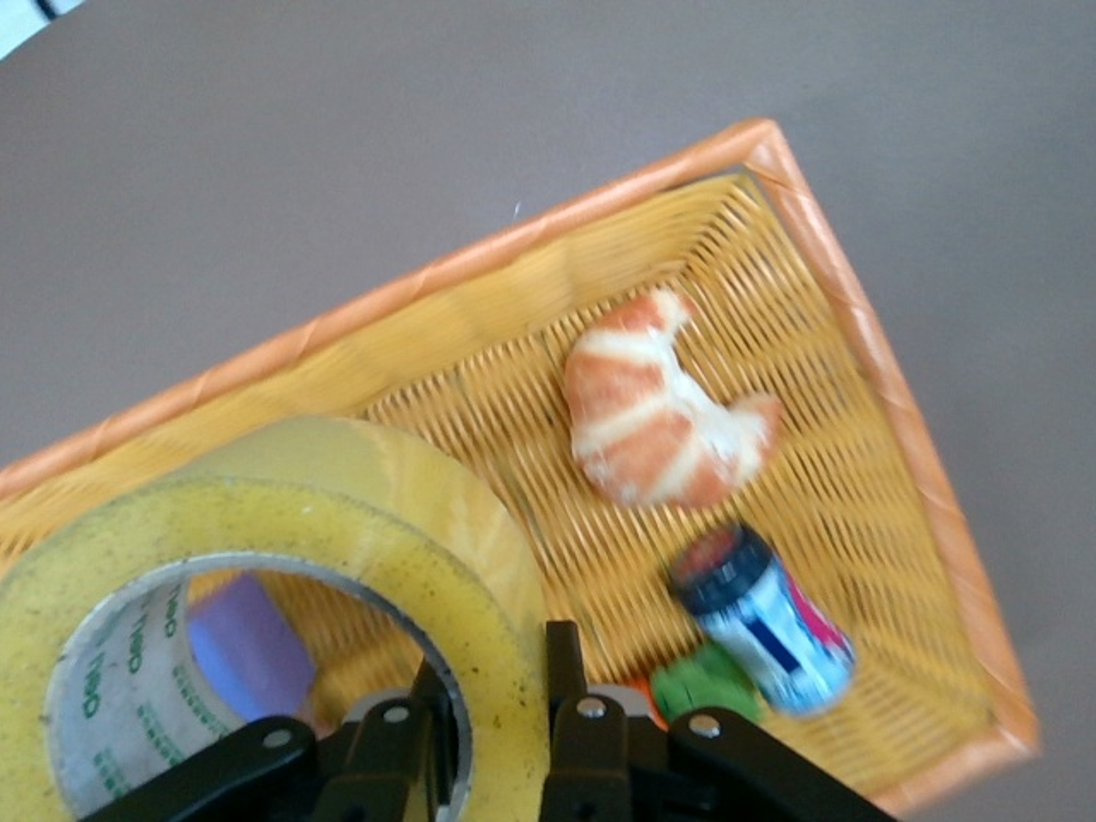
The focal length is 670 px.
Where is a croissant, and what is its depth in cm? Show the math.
Position in the image: (653, 440)
Endpoints: (587, 329), (730, 493)
Span in pixels = sqrt((730 - 587)^2 + (493 - 329)^2) = 218 px
True span ≈ 9.4 cm
Depth = focal length * true span / span in pixels = 670 * 9.4 / 218 = 28.9 cm
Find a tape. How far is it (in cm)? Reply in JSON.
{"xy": [348, 504], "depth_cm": 11.4}
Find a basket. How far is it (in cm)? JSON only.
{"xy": [451, 355], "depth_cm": 30.5}
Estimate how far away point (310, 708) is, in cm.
32.6
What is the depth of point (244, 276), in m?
0.318
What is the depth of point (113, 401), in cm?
32.5
